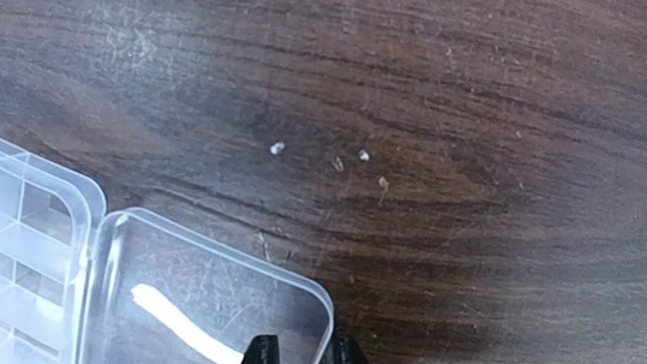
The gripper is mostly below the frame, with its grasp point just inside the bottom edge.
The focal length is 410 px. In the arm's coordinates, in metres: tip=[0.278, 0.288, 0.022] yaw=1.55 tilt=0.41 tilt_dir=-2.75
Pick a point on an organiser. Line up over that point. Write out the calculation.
Organiser: pixel (72, 314)
Where the gripper would land: (310, 330)
Gap right in the picture ≈ -0.076 m
Gap up in the picture ≈ -0.004 m
Picture right, in the arm's axes = (cos(yaw), sin(yaw)) = (cos(1.55), sin(1.55)) = (0.021, 1.000)
Picture up, in the arm's axes = (-sin(yaw), cos(yaw)) = (-1.000, 0.021)
Move = gap right × picture right + gap up × picture up = -0.076 × (0.021, 1.000) + (-0.004) × (-1.000, 0.021) = (0.002, -0.076) m
Target = tip + move = (0.278, 0.288) + (0.002, -0.076) = (0.280, 0.212) m
Distance to move = √(0.002² + (-0.076)²) = 0.076 m
Lined up to begin with (within 0.02 m)? 0.076 ≥ 0.02, so no
